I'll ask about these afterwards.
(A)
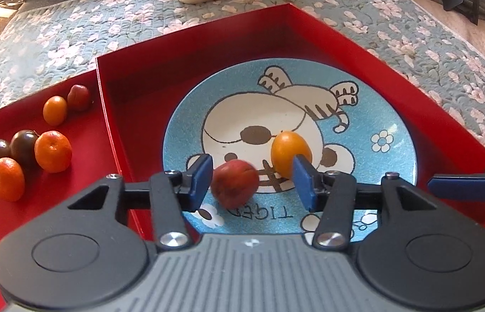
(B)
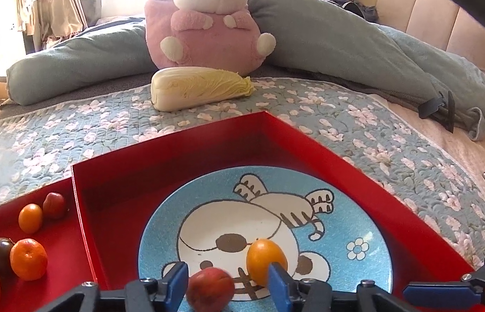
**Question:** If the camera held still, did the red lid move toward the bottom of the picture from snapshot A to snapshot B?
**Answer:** yes

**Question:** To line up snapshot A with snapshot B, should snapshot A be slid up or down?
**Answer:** down

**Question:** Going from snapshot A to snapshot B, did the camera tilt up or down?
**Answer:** up

